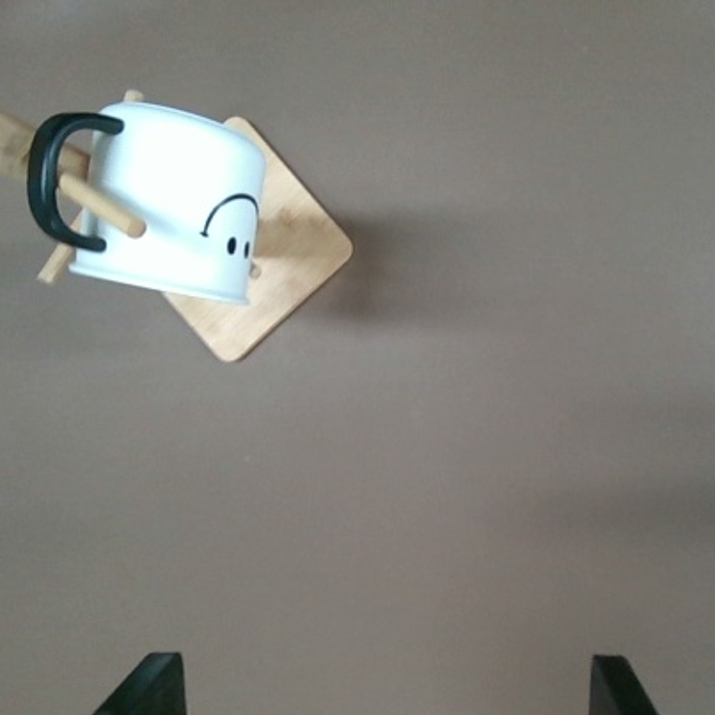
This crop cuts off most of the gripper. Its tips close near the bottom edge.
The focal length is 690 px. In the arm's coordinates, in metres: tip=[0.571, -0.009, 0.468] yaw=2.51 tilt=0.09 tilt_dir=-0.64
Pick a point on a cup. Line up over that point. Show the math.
Cup: at (174, 167)
Spot straight below the gripper: (465, 455)
Error right in the image: about -0.127 m
Error up in the image: about 0.176 m
Image right, in the arm's axes = (cos(yaw), sin(yaw)) = (cos(2.51), sin(2.51)) = (-0.807, 0.590)
Image up, in the arm's axes = (-sin(yaw), cos(yaw)) = (-0.590, -0.807)
Move = error right * image right + error up * image up = -0.127 * (-0.807, 0.590) + 0.176 * (-0.590, -0.807) = (-0.001, -0.217) m
Goal = tip + move = (0.571, -0.009) + (-0.001, -0.217) = (0.570, -0.226) m
Length of the move = sqrt((-0.001)^2 + (-0.217)^2) = 0.217 m
Lined up before moving (within 0.02 m)? 0.217 >= 0.02, so no
